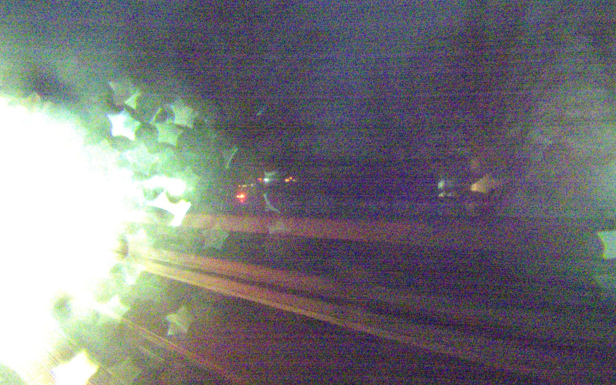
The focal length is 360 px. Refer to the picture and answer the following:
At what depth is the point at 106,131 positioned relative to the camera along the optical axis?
36.7 m

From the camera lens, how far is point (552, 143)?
19352 mm

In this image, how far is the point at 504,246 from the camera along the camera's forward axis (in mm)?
2288

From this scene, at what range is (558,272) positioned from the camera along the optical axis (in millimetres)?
2095

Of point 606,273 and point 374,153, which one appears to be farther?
point 374,153

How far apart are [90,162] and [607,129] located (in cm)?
3939

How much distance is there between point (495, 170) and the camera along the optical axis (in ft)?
72.9

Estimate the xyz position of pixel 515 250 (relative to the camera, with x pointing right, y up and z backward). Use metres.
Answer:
(1.25, -0.34, -2.25)

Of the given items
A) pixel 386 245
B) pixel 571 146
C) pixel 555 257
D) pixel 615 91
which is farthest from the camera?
pixel 571 146

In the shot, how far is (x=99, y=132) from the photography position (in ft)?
122

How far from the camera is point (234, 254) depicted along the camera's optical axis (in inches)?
588

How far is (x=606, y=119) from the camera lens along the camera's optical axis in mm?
15839

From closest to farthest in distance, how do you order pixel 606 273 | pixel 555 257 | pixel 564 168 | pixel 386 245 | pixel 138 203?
pixel 606 273 < pixel 555 257 < pixel 386 245 < pixel 564 168 < pixel 138 203

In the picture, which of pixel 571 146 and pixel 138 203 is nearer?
pixel 571 146

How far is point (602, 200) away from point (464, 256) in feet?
66.2

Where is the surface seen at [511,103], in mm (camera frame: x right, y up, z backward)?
(10247, 4378, -18824)

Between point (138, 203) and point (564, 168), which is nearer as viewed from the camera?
point (564, 168)

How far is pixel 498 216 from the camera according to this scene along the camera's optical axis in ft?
73.8

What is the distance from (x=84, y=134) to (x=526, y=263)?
42586 millimetres

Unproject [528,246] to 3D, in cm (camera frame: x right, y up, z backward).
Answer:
(129, -31, -219)

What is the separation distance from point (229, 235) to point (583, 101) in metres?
20.1

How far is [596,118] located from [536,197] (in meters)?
4.08

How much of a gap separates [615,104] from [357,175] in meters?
12.4
